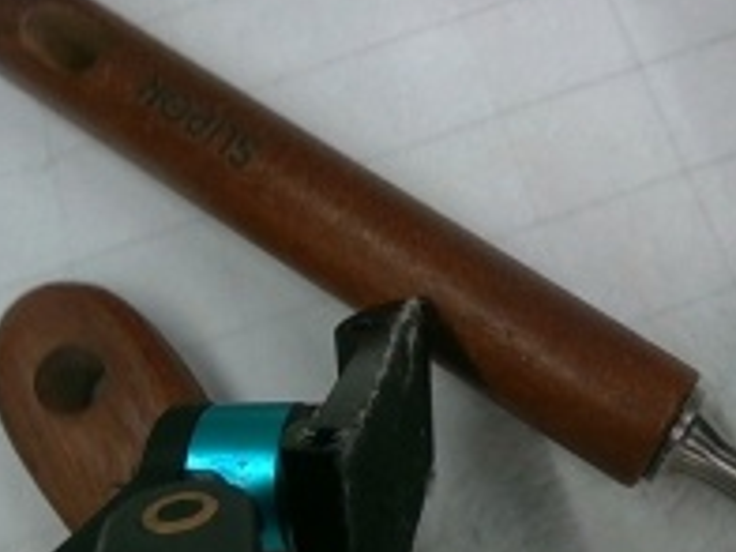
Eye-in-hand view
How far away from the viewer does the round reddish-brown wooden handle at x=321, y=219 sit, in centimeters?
11.7 centimeters
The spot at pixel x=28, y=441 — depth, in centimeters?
11.8 centimeters
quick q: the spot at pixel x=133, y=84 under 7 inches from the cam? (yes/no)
yes
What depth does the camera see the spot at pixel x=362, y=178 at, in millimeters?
117 millimeters
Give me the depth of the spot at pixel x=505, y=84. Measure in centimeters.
13.2 centimeters
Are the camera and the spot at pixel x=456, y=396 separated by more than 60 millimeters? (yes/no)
yes
